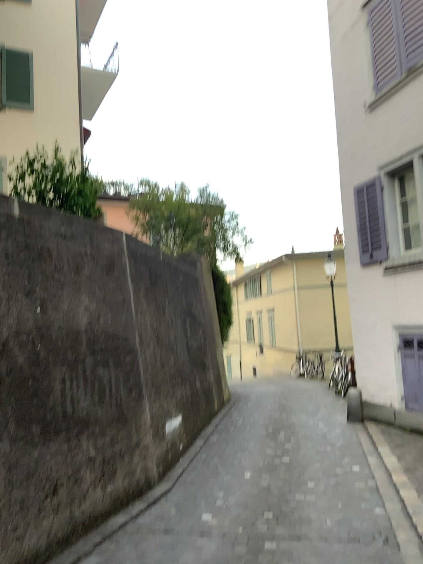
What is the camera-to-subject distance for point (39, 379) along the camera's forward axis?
3541 mm

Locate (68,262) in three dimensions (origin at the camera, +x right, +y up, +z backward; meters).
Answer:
(-1.28, 0.16, -4.17)

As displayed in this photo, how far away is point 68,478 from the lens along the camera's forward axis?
3.65 metres

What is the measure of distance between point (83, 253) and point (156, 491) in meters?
2.49

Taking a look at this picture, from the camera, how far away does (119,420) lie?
4.57 meters

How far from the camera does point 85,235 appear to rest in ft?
14.6

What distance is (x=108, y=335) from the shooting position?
15.1 feet

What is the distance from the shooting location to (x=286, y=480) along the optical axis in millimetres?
4832

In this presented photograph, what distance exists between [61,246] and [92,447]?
1.76 m

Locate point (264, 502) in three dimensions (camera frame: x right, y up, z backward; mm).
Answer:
(476, -2031, -4293)

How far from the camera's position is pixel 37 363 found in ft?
11.7

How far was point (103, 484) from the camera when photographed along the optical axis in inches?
160

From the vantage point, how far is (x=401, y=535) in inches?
142

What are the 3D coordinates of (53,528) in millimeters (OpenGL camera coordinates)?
(-1149, -1790, -3381)
